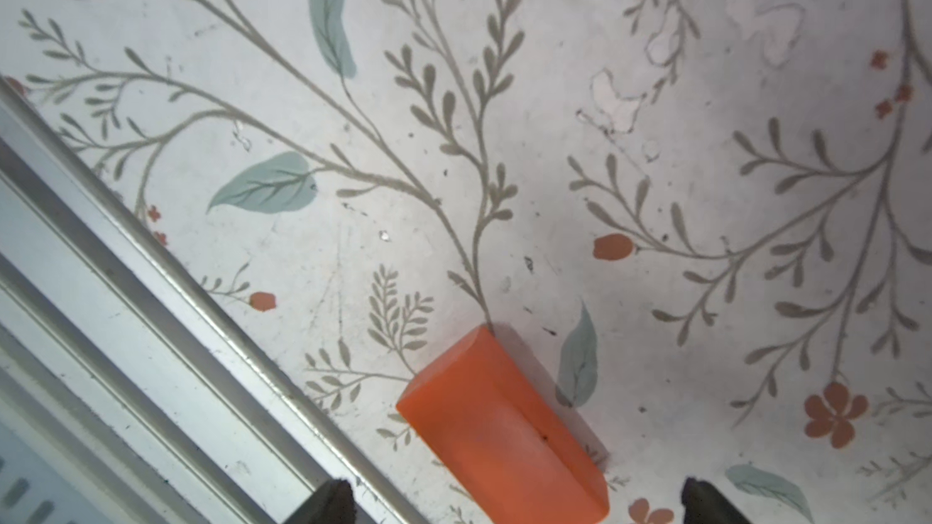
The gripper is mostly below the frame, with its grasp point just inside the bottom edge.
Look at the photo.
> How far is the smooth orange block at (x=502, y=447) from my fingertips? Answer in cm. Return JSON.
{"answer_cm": 2.0}
